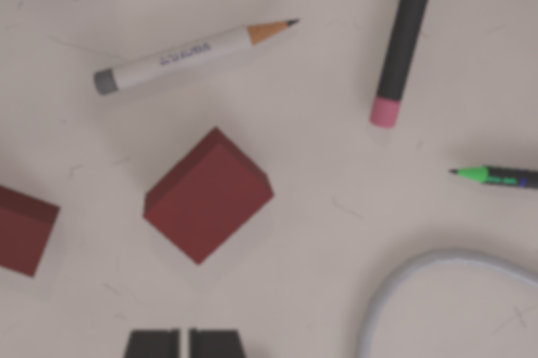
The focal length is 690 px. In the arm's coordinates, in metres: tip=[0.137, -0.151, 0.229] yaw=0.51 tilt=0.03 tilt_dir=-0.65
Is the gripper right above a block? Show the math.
Block: at (207, 196)
Spot straight below the gripper: (177, 82)
Error right in the image ≈ 0.012 m
Error up in the image ≈ -0.041 m
Image right, in the arm's axes = (cos(yaw), sin(yaw)) = (cos(0.51), sin(0.51)) = (0.873, 0.488)
Image up, in the arm's axes = (-sin(yaw), cos(yaw)) = (-0.488, 0.873)
Move = error right × image right + error up × image up = 0.012 × (0.873, 0.488) + (-0.041) × (-0.488, 0.873) = (0.030, -0.030) m
Goal = tip + move = (0.137, -0.151) + (0.030, -0.030) = (0.167, -0.181) m
Distance to move = √(0.030² + (-0.030)²) = 0.042 m
Lined up (within 0.02 m)? 0.042 ≥ 0.02, so no
